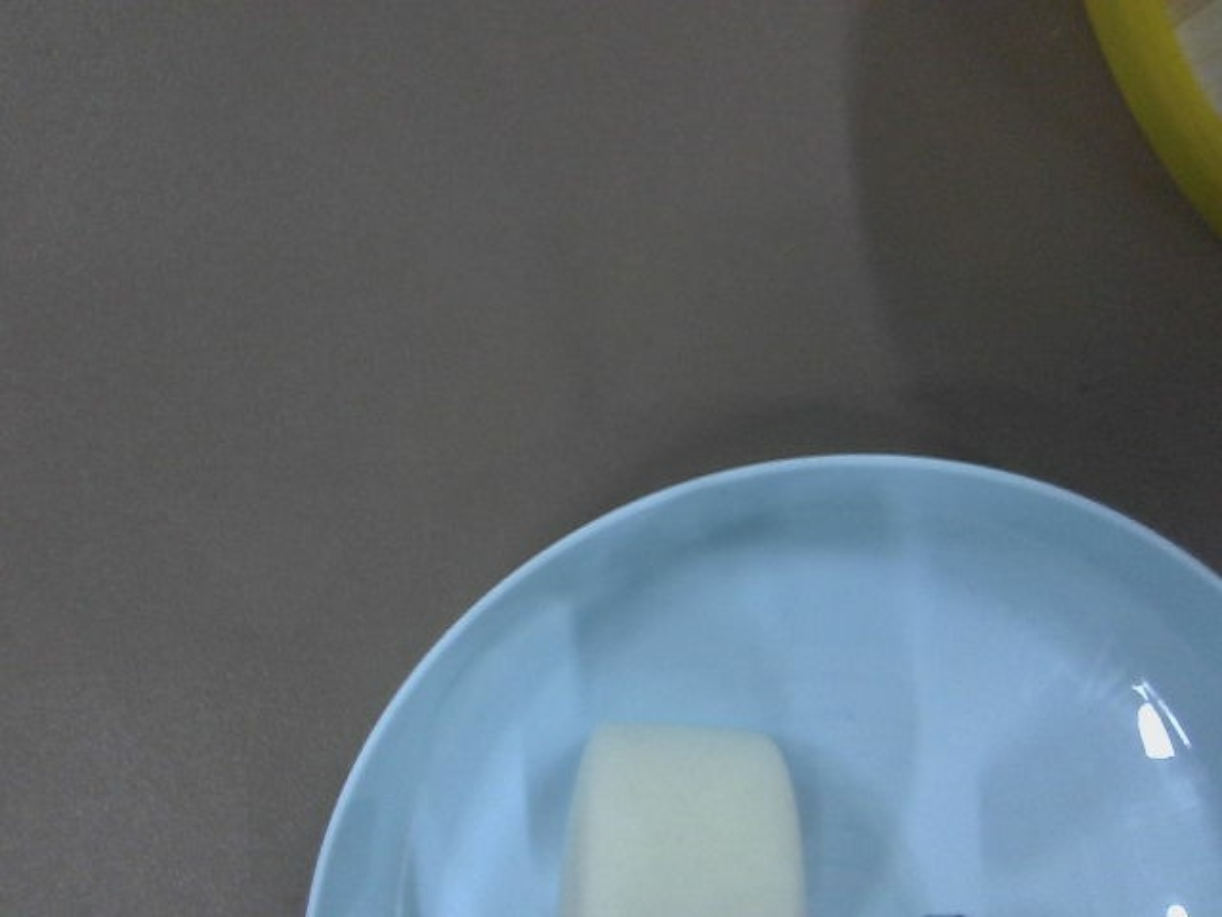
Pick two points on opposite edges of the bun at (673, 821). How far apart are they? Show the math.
Actual size ≈ 3.5 cm
Endpoints: (571, 821), (797, 821)
Size in pixels = 797 - 571 = 226 px
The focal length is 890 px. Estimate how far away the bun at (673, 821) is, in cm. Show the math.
Depth = focal length × actual size / size in pixels = 890 × 3.5 / 226 = 13.8 cm
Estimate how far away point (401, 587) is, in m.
0.165
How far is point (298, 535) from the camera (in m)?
0.165
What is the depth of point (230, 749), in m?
0.168
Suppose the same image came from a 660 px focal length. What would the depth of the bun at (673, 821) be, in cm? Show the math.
Depth = focal length × actual size / size in pixels = 660 × 3.5 / 226 = 10.2 cm
